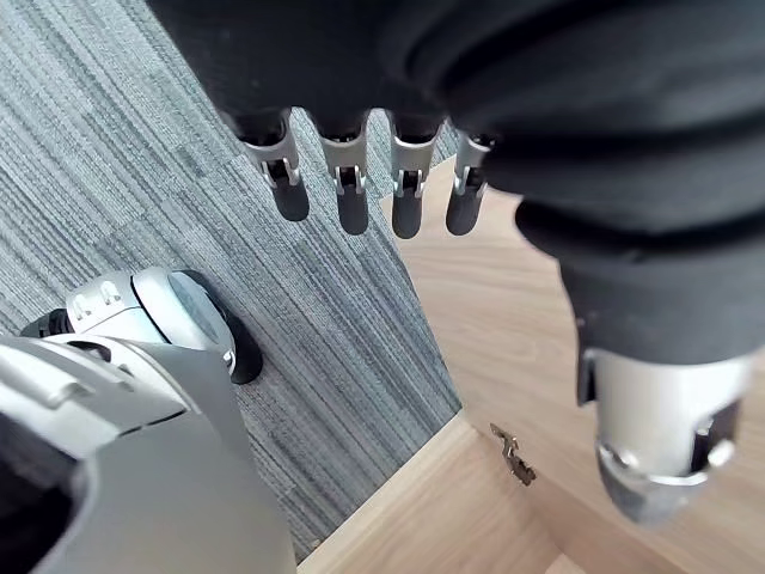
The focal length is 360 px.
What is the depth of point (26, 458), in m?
0.113
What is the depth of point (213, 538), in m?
0.126
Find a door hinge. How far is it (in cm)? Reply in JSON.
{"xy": [521, 471], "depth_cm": 55.5}
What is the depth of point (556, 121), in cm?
4.5
